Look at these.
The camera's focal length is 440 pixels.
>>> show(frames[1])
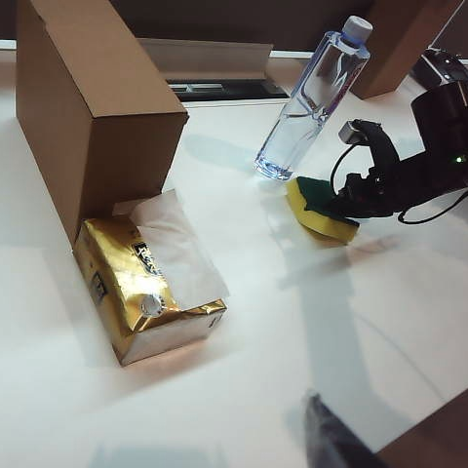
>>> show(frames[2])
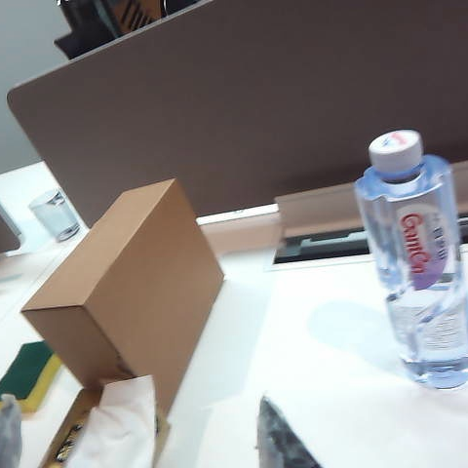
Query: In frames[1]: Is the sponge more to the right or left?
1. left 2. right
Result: 2.
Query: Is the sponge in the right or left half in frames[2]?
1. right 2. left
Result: 2.
